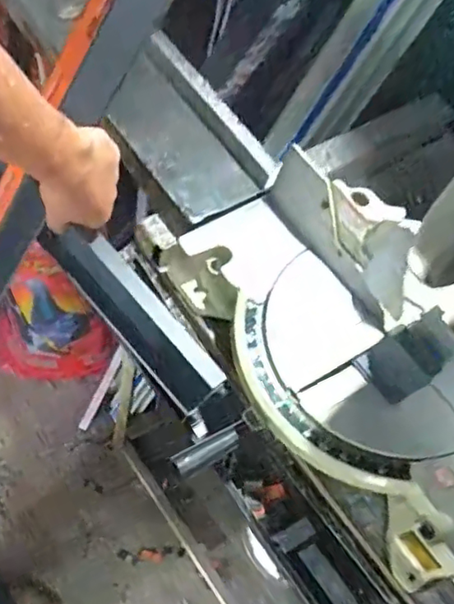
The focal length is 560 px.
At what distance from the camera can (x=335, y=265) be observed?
27.18 inches

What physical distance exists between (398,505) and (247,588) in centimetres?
90.9

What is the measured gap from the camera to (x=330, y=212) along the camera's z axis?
2.209 feet

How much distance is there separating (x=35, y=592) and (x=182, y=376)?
0.811 m

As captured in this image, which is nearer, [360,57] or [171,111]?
[171,111]

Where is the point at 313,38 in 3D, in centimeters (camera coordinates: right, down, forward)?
(11.8, -38.9, 100.9)

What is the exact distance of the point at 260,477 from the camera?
648mm

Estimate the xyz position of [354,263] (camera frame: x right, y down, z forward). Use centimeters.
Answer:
(13.4, -3.5, 67.6)

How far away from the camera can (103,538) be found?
1.275 metres

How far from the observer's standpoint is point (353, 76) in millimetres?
927

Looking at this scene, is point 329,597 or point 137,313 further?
point 137,313

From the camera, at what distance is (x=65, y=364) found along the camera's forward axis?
135.6cm

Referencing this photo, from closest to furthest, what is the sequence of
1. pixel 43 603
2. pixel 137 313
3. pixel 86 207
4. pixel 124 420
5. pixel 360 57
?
1. pixel 86 207
2. pixel 137 313
3. pixel 360 57
4. pixel 43 603
5. pixel 124 420

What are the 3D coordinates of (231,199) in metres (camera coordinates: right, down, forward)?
(-0.001, -0.119, 0.745)

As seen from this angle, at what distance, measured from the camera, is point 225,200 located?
735 mm

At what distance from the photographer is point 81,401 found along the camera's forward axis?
1.403 metres

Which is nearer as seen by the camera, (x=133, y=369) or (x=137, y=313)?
(x=137, y=313)

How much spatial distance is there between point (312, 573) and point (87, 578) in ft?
2.835

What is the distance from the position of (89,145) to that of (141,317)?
26.8 centimetres

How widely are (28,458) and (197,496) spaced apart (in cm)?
45.0

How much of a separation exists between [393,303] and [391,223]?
0.272ft

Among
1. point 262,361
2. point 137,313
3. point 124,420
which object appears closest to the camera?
point 262,361

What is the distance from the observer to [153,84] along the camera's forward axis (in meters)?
0.782
